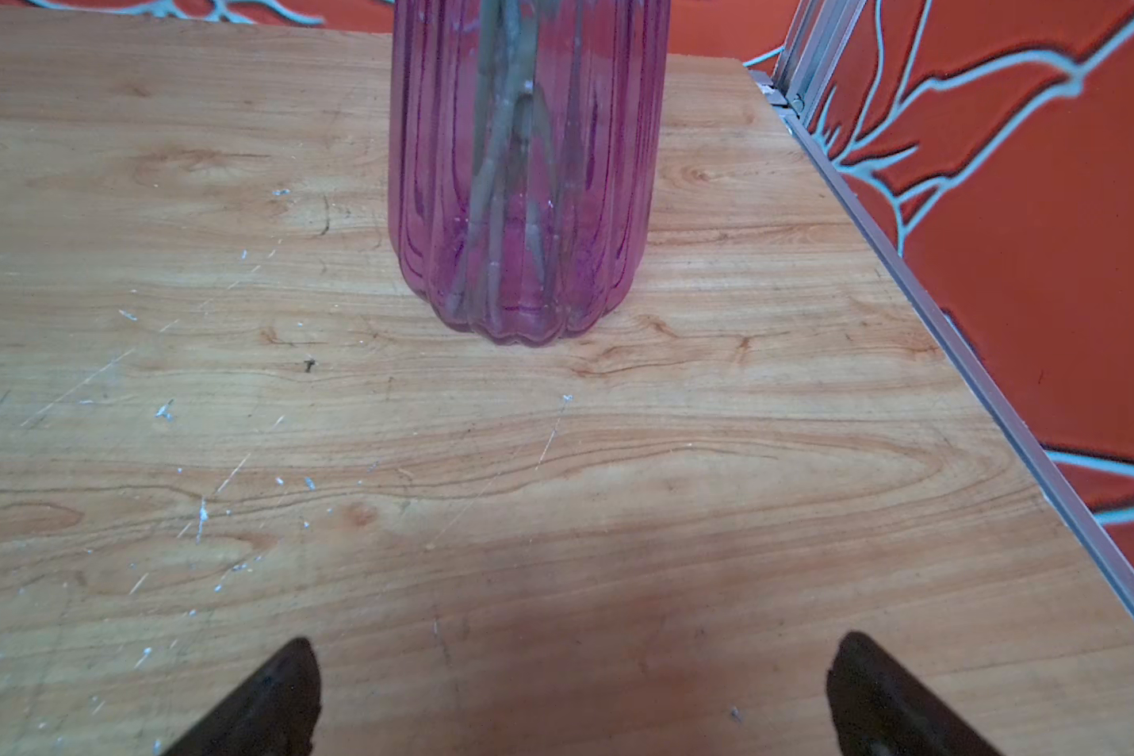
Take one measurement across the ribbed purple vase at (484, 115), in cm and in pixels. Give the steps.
Physical size ≈ 9.1 cm
Edges: (391, 111), (659, 123)
Size in the image = √((659 - 391)² + (123 - 111)²) = 268 px
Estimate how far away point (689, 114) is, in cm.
36.4
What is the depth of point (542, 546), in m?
0.174
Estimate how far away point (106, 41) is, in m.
0.322
